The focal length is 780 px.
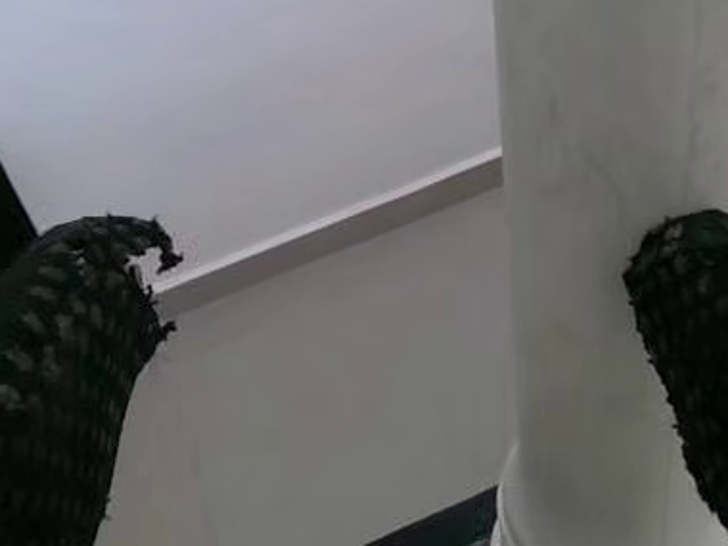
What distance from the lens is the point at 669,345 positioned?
0.094 metres

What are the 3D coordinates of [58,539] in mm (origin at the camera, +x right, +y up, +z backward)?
(-27, -23, -69)

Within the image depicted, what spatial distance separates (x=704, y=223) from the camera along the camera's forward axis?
0.105 m

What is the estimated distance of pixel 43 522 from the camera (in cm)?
6.7

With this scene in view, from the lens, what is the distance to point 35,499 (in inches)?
2.60

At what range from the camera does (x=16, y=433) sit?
6.6 cm

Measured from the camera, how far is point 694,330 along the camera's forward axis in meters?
0.088

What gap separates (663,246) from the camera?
0.339 ft

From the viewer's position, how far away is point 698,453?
0.088m

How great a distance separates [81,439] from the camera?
7.5 centimetres
